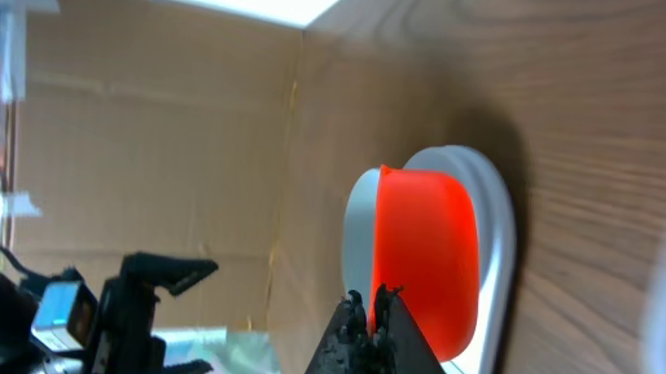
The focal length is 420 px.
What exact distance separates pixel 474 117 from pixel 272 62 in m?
0.788

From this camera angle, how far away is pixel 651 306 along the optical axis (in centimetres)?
20.0

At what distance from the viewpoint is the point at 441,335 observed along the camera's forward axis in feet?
0.364

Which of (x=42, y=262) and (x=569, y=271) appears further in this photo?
(x=42, y=262)

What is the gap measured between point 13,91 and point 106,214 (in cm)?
31.9

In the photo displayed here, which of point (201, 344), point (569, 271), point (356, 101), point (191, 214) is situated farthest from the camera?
point (201, 344)

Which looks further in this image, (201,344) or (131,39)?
(201,344)

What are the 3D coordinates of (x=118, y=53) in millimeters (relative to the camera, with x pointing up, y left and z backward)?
(298, 477, -958)

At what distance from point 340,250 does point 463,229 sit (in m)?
0.539

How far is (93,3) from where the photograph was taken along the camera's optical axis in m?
0.927

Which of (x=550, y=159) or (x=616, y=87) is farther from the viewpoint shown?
(x=550, y=159)

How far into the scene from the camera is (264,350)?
3.882 feet

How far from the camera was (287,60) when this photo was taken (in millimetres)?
1057

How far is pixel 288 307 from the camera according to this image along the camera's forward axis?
0.929 metres

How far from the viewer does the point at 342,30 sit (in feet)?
2.421

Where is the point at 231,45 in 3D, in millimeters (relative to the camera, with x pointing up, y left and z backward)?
(339, 243, -1018)

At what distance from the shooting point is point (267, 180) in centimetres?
109.7

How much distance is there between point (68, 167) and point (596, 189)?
1.051 meters

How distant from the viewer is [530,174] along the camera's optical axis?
28.6 centimetres

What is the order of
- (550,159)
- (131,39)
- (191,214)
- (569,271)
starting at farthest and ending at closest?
(191,214) → (131,39) → (550,159) → (569,271)

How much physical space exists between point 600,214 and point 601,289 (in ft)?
0.139

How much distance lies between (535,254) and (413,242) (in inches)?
7.96

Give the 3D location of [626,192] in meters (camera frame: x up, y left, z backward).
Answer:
(-0.003, -0.159, -0.217)
